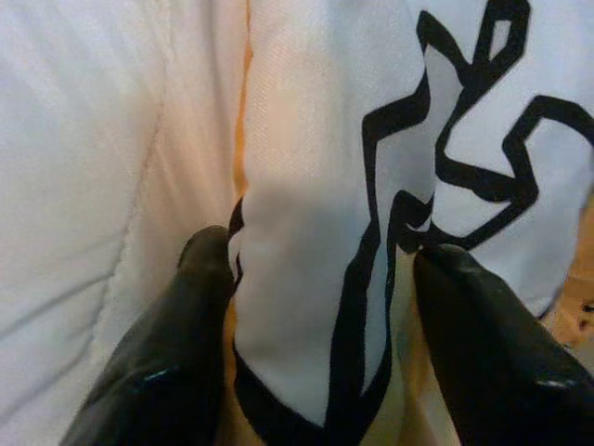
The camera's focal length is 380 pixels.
The distance between the lens and point (116, 15) is 8.0 cm.
The estimated depth of point (183, 61) from the camera is 8.6 cm.
Checking point (503, 157) against point (313, 177), the one with less depth is point (313, 177).
